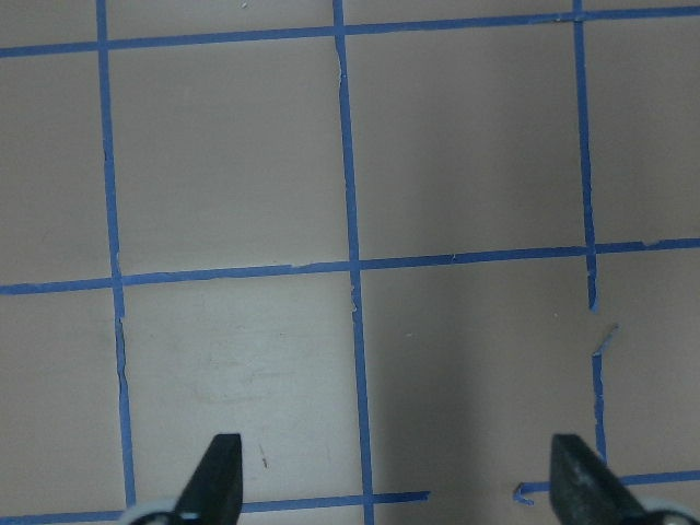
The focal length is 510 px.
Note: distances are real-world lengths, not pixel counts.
The straight-line distance between the spot at (x=677, y=282) and the spot at (x=483, y=420) is 242 mm.
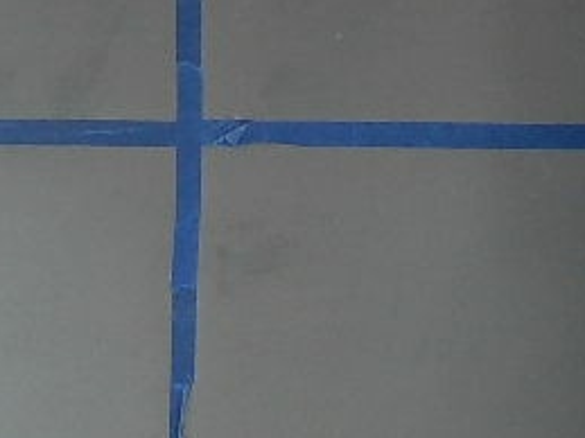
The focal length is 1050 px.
The straight-line distance between the spot at (x=554, y=186) and the spot at (x=482, y=244) is 36 mm.
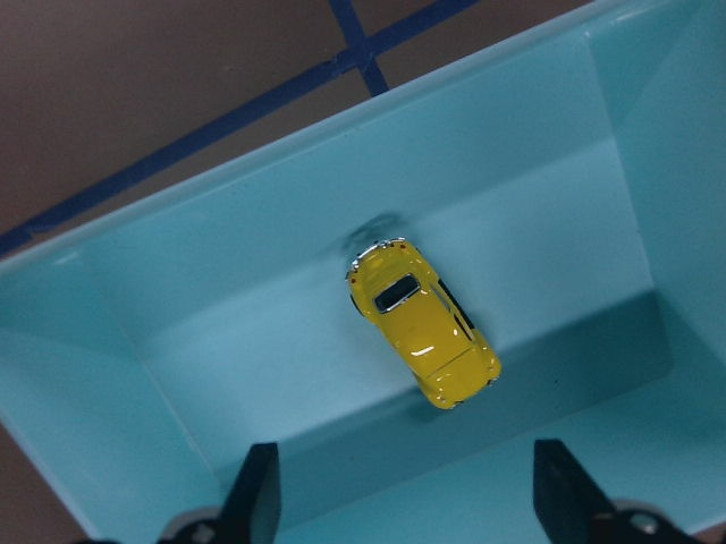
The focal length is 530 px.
The straight-line distance between the spot at (x=677, y=73) and the spot at (x=428, y=251) is 144 mm.
